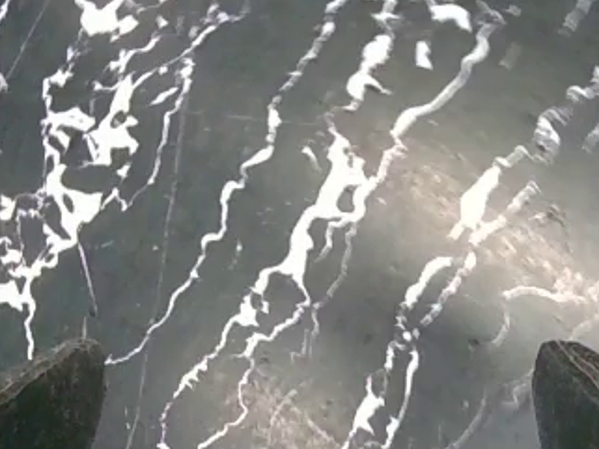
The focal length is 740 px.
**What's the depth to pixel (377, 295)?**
about 30.7 centimetres

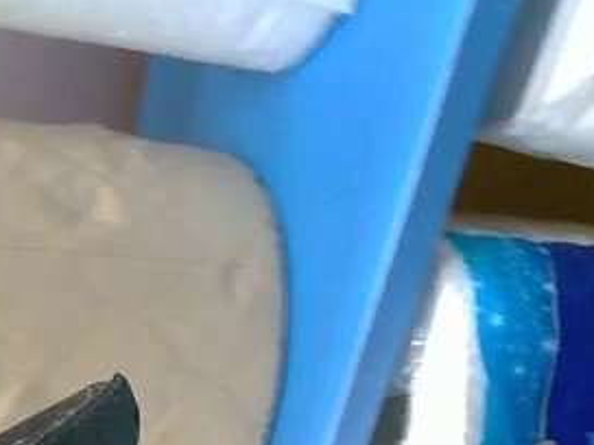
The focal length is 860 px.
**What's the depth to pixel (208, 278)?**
about 22.5 centimetres

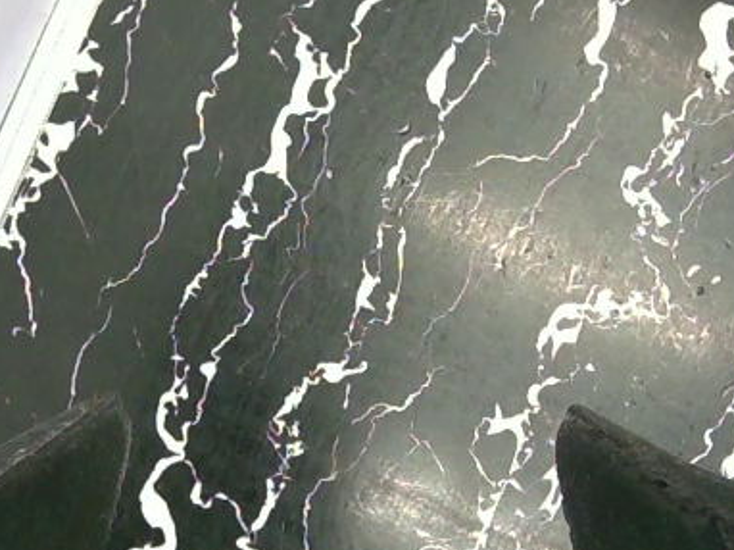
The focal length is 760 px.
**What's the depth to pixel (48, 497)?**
about 11.1 centimetres

